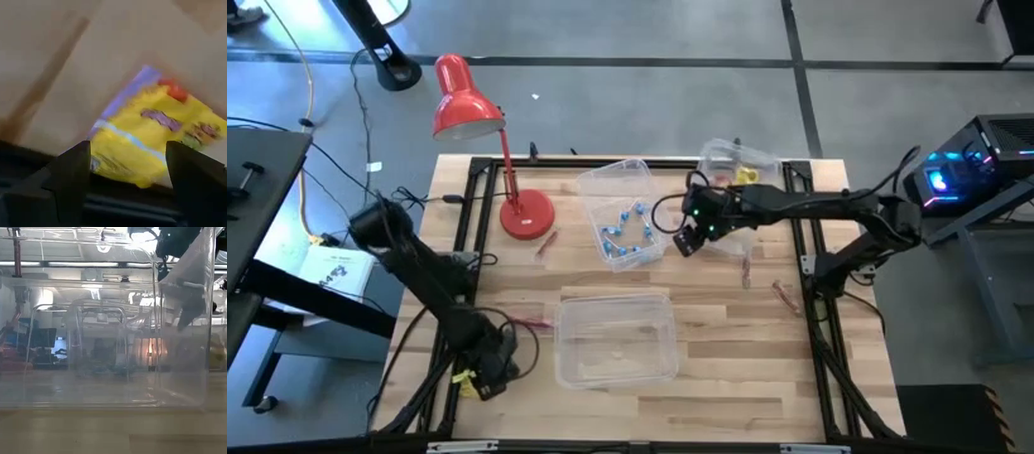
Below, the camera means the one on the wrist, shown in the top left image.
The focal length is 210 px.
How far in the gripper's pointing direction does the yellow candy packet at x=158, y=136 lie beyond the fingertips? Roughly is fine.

approximately 0.02 m

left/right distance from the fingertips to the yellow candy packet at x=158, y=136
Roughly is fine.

0.02 m to the right

